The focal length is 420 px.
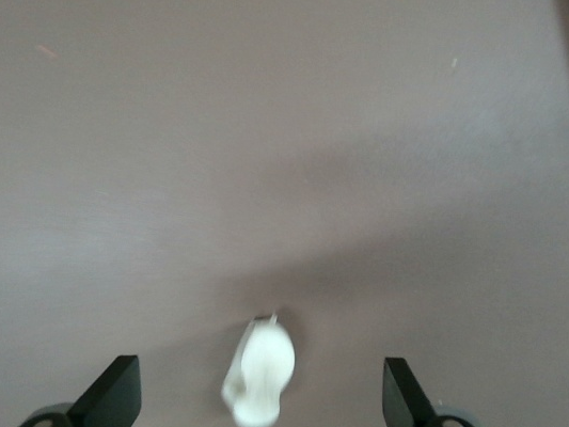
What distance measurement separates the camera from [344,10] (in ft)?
0.94

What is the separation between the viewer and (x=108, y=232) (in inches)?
10.94

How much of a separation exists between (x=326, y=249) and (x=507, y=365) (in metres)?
0.16

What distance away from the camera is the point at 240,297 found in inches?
11.22

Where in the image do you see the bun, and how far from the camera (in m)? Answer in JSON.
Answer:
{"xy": [259, 376], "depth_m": 0.262}

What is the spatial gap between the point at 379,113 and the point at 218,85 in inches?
4.42

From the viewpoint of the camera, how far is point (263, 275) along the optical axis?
286 mm

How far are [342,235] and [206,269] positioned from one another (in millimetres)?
97

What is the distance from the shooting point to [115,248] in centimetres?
27.8

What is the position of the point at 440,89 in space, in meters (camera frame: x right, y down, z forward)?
(0.110, -0.087, 0.292)

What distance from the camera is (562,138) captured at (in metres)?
0.30

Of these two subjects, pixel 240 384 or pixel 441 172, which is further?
pixel 441 172

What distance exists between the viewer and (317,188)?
0.29 m

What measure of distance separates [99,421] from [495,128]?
297mm

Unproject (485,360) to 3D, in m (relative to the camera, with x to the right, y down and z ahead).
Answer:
(0.147, 0.108, 0.298)

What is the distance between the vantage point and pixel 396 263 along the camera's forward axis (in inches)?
11.50

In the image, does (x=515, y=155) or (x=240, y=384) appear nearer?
(x=240, y=384)

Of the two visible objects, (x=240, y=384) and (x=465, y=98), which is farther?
(x=465, y=98)
